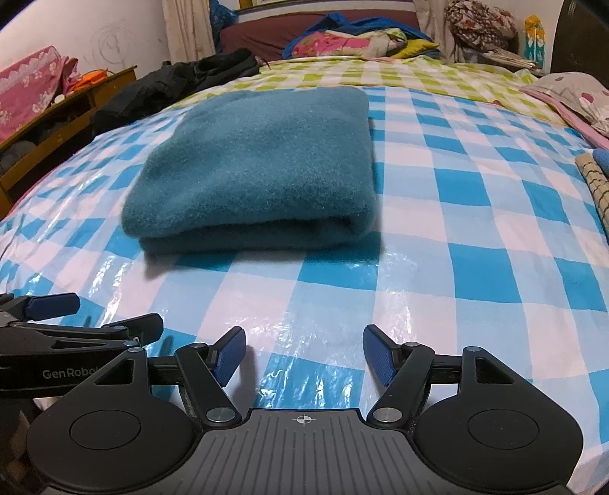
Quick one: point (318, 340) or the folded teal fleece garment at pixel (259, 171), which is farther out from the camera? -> The folded teal fleece garment at pixel (259, 171)
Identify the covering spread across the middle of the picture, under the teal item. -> It is a shiny blue and white checkered sheet.
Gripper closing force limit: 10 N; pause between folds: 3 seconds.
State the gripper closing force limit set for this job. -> The gripper closing force limit is 10 N.
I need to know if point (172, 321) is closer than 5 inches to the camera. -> No
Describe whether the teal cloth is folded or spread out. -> Folded
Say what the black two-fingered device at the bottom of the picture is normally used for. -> Gripping and picking up objects
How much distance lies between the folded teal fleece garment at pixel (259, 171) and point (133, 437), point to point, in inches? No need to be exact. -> 7 inches
